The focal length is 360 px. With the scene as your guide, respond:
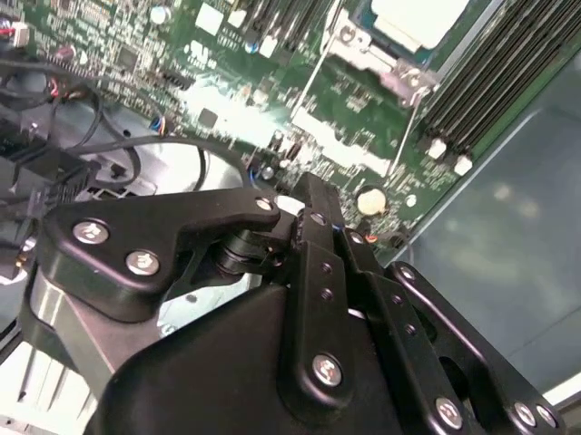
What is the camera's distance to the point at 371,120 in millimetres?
226

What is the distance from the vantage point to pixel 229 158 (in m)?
0.233

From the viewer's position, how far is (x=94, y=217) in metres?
0.075

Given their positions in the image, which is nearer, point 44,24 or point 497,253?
point 44,24

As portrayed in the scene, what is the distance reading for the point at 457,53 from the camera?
0.659 ft

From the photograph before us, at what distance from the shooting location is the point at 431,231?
0.249 metres

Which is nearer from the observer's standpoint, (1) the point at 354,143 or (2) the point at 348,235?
(2) the point at 348,235

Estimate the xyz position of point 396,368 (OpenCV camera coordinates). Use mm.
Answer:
(23, 33, 78)

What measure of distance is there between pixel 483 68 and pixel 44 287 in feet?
0.754

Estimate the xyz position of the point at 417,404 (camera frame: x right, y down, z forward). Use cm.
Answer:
(2.4, 3.6, 6.8)

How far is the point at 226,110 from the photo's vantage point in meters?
0.230

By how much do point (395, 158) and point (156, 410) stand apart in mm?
216

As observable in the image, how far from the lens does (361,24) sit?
0.195 m

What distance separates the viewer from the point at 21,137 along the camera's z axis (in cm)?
19.3

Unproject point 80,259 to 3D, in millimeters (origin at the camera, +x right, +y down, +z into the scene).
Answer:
(-38, 8, 65)

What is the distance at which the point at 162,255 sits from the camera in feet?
0.248

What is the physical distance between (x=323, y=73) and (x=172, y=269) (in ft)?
0.577

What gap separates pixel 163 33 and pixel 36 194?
0.115 meters

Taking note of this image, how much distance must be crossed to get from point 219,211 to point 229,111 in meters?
0.146

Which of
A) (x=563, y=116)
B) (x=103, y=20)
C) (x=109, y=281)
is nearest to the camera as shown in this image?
(x=109, y=281)

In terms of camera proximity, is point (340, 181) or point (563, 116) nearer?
point (563, 116)

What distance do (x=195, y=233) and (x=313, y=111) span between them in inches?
6.15

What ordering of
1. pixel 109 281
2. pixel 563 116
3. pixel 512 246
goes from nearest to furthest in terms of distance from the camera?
1. pixel 109 281
2. pixel 563 116
3. pixel 512 246
